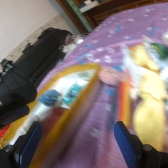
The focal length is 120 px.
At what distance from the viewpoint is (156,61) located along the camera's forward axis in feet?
0.657

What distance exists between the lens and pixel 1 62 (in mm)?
1151

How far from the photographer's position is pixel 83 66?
1.057 feet

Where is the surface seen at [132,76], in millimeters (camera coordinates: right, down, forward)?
(77, -13, 187)

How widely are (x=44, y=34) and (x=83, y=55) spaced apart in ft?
4.158

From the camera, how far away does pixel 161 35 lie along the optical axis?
11.55 inches

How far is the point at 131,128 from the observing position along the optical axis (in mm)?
172

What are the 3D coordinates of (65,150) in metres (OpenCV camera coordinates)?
(-0.033, 0.122, 0.200)

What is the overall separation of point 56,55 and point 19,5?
0.951 m

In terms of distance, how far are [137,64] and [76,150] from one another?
172 millimetres

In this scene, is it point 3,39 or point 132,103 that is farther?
point 3,39

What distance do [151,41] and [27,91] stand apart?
253 millimetres

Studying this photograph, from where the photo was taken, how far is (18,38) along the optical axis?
133.0 centimetres

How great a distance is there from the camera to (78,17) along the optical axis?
1655mm

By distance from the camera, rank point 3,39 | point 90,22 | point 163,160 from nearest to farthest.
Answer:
point 163,160 < point 3,39 < point 90,22

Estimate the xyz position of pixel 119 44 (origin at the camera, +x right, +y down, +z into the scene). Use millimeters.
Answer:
(105, -116, 341)

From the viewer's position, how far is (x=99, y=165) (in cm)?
15.0

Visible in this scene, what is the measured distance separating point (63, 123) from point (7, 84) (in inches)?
44.73

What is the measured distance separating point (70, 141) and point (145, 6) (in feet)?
2.466

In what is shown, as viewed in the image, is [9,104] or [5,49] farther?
[5,49]

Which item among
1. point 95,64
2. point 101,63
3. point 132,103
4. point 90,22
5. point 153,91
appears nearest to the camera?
point 153,91

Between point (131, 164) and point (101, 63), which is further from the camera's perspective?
point (101, 63)

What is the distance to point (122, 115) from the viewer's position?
0.535 feet
